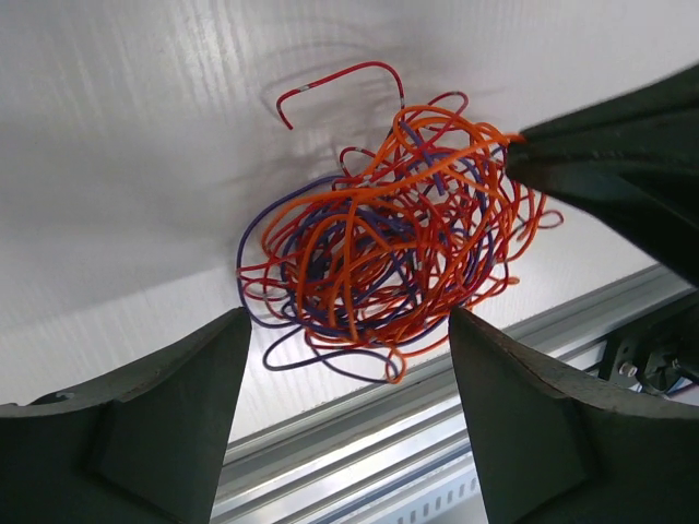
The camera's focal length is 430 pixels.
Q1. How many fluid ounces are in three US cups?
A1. Three US cups hold 24 US fluid ounces.

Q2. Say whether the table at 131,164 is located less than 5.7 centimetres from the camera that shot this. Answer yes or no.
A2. no

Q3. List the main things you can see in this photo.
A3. Tangled wires, black gripper fingers, white surface, metal rail

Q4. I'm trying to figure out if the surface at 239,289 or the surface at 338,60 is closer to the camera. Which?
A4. the surface at 338,60

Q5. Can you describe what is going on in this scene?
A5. A black gripper is positioned around a messy bundle of thin red, orange and purple-blue strands on a pale, shiny surface. A silvery metal rail runs diagonally along the edge of the surface, with some dark hardware at the right.

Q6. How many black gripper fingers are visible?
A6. Three

